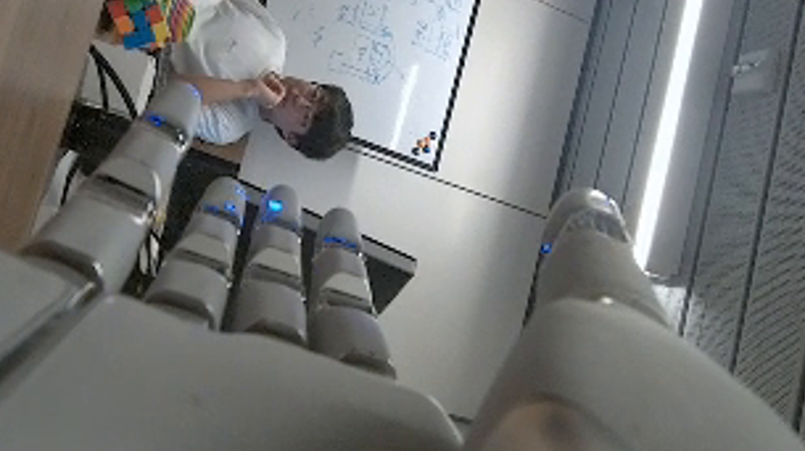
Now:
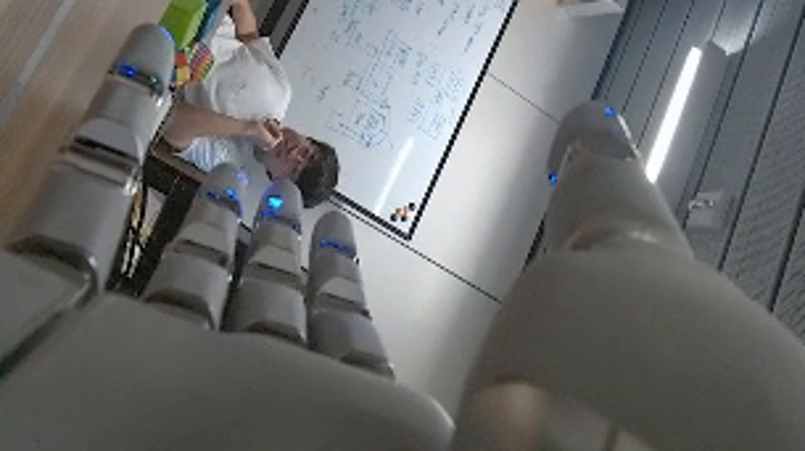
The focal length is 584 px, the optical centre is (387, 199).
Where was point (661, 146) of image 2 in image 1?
[690, 17]
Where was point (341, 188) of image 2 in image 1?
[357, 131]
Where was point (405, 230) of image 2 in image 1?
[428, 162]
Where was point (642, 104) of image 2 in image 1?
out of view
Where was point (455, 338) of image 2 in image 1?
[498, 262]
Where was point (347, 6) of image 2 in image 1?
out of view
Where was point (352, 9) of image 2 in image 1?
out of view
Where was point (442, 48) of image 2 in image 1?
out of view
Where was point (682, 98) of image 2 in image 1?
out of view
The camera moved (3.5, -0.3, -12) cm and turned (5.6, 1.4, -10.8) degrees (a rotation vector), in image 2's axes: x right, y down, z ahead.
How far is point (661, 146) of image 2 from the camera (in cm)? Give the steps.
Same point in image 1: (690, 17)
Lens distortion: small, but non-square pixels can throw off triangulation
Estimated depth ≈ 209.3 cm
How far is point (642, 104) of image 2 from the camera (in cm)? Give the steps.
Same point in image 1: out of view, so can't triangulate
Estimated depth ≈ 253.7 cm
